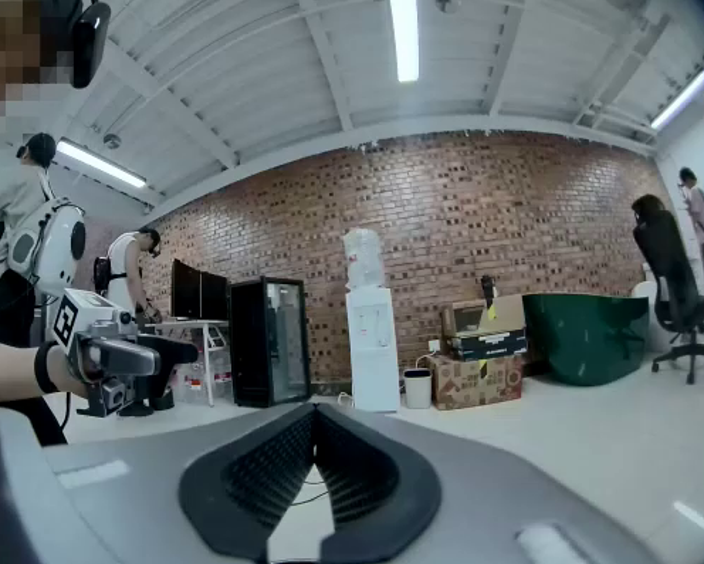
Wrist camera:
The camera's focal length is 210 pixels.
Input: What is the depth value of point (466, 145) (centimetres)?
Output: 199.3cm
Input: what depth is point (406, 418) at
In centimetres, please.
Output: 118.4cm
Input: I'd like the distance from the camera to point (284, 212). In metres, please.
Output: 2.125m
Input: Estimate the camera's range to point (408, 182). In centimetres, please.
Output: 199.9cm
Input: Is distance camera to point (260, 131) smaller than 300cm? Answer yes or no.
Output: Yes
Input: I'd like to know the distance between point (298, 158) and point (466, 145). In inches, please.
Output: 71.2in
